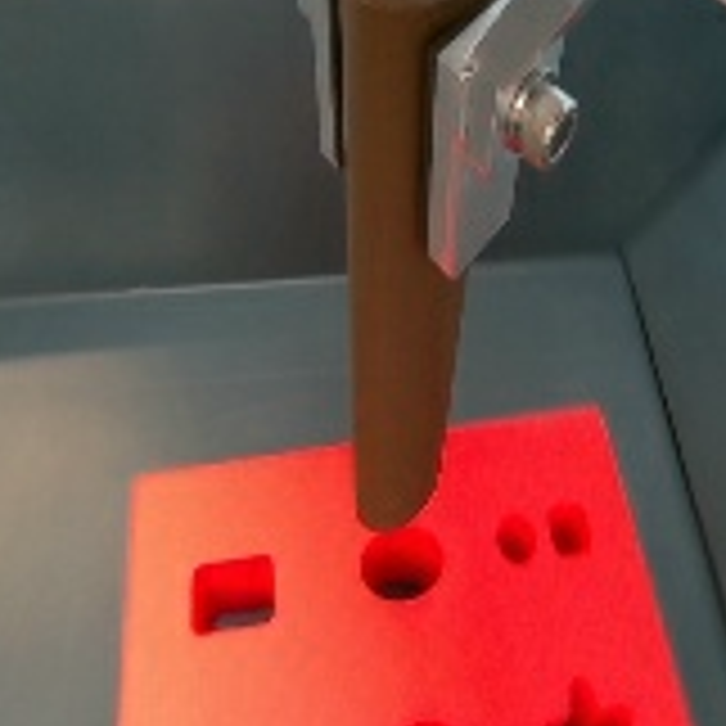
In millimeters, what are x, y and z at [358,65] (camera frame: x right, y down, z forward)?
(-1, -40, 123)

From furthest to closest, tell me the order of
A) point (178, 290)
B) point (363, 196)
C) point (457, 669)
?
1. point (178, 290)
2. point (457, 669)
3. point (363, 196)

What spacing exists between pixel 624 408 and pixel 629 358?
1.10 inches

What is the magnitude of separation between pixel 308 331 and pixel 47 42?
0.610 feet

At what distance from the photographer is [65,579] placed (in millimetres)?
368

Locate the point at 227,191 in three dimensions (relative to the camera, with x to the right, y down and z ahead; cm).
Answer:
(-8.0, -7.7, 41.6)

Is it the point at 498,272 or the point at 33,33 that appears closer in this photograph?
the point at 33,33

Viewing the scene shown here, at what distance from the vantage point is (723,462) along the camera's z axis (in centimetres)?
37.2

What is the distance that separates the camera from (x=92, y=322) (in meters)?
0.436

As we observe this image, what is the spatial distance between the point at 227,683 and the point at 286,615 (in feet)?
0.102

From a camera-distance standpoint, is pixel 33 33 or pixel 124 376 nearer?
pixel 33 33

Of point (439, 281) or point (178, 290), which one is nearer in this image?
point (439, 281)

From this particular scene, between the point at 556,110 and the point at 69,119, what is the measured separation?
13.52 inches

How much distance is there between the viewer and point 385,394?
179mm

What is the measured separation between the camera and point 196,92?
38.4 centimetres

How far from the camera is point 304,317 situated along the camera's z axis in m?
0.437

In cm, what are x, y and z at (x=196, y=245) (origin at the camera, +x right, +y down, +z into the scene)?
(-10.2, -5.5, 43.3)

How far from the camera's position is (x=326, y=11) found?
13.0 centimetres

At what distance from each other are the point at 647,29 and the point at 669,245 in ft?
0.340

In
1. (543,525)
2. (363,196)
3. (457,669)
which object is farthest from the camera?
(543,525)

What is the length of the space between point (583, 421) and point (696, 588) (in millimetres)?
92

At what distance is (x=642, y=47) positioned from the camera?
15.17 inches

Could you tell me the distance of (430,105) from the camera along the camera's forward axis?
12.4cm
